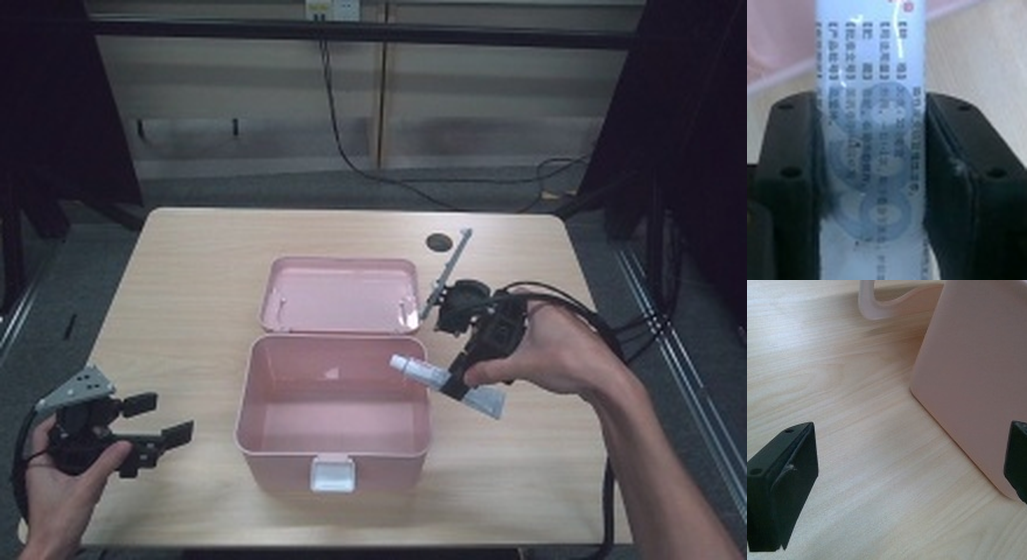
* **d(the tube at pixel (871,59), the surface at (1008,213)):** 3.6 cm
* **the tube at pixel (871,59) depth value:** 9.5 cm
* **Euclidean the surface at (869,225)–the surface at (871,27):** 3.7 cm
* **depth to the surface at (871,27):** 9.4 cm
